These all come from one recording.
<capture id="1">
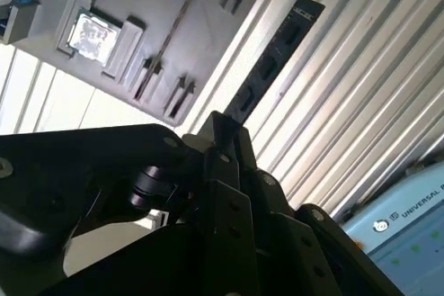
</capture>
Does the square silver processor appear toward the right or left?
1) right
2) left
2) left
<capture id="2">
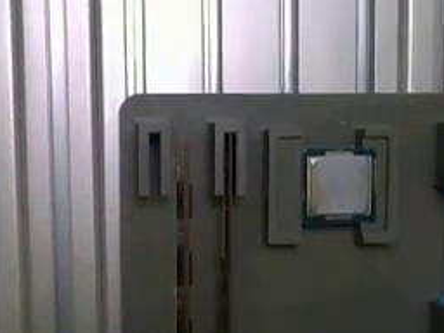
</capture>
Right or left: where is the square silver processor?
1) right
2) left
1) right
